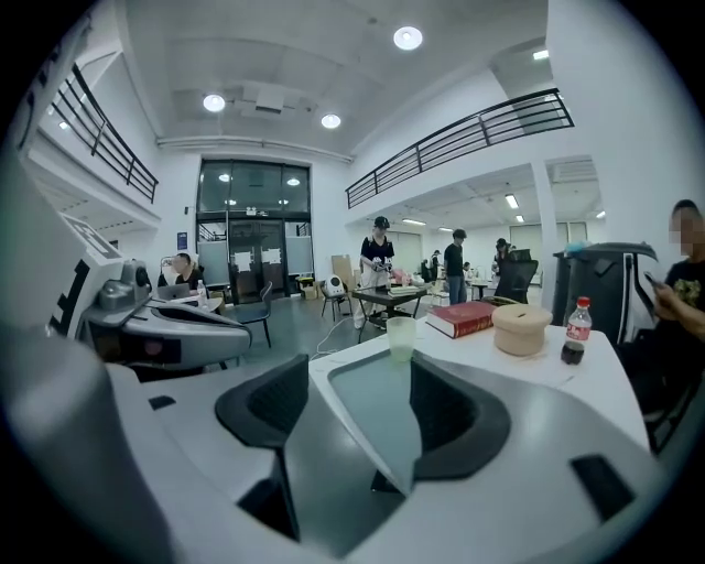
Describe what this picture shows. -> A wide-angle view past a gripper's black fingers shows a white table with several items on it, in a large two-storey room where people are sitting and standing.
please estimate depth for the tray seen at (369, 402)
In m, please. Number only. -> 0.26
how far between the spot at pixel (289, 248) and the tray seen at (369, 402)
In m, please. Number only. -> 5.49
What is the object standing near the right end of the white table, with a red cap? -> A bottle of dark soda
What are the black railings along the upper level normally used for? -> They keep people from falling off the edge of the upper floor.
